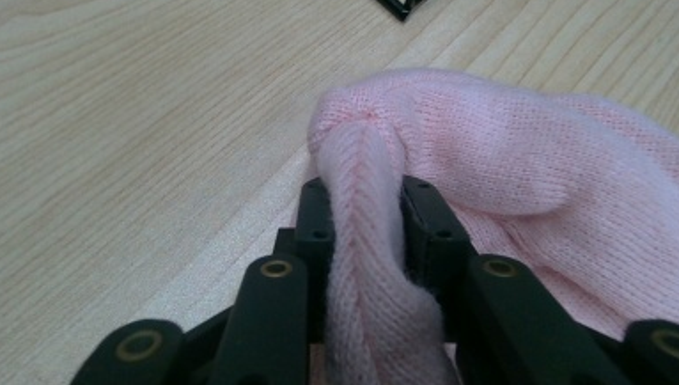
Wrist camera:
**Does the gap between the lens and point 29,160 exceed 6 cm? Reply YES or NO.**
YES

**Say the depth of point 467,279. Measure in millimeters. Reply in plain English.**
The distance from the camera to point 467,279 is 74 mm.

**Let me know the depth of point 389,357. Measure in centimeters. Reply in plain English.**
Point 389,357 sits 7.4 cm from the camera.

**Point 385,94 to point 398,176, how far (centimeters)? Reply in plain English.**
As the crow flies, point 385,94 to point 398,176 is 2.3 cm.

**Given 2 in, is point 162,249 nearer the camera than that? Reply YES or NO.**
NO

